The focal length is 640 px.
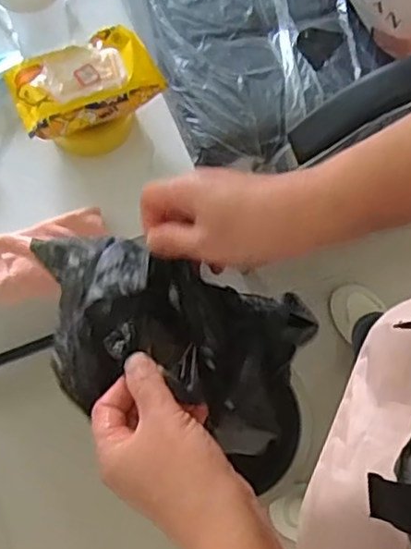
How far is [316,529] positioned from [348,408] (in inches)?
5.16

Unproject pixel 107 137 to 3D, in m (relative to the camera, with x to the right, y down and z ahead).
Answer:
(-0.131, -0.183, 0.854)

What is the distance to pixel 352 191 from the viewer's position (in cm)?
33.2

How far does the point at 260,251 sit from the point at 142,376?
9.7 centimetres

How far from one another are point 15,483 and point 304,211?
1150 mm

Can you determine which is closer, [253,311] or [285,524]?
[253,311]

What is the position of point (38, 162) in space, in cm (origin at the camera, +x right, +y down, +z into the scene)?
(-22.9, -15.4, 87.7)

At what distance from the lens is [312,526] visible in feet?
2.070

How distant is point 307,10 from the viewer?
99.7 centimetres

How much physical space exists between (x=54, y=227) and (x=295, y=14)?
509 millimetres

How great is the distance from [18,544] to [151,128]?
910mm

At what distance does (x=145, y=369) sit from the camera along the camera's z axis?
370 mm

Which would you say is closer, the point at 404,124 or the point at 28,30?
the point at 404,124

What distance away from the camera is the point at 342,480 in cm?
63.1

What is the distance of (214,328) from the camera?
0.393 metres

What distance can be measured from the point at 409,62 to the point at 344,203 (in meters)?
0.551

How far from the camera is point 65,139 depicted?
849 millimetres

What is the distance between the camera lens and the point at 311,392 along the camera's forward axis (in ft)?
4.221

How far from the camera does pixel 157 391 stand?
35.5 centimetres

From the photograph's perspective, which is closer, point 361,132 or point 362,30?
point 361,132

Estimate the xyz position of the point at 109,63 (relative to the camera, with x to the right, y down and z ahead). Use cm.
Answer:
(-12.4, -27.3, 82.5)

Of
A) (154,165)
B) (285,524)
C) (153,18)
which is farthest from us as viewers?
(285,524)

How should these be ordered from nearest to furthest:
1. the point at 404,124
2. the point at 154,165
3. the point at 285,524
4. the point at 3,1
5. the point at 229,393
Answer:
the point at 404,124
the point at 229,393
the point at 3,1
the point at 154,165
the point at 285,524
